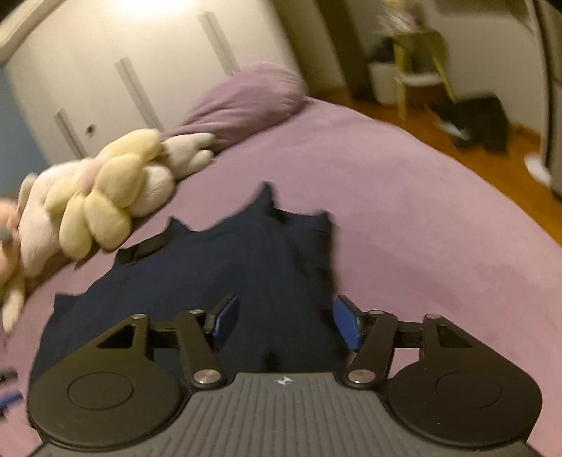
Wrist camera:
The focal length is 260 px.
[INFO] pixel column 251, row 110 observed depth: 79 cm.
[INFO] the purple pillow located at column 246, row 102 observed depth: 79 cm.
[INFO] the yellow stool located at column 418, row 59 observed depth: 159 cm.
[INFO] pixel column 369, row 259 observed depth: 26 cm.
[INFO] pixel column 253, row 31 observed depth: 164 cm.
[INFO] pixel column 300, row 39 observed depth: 288 cm.
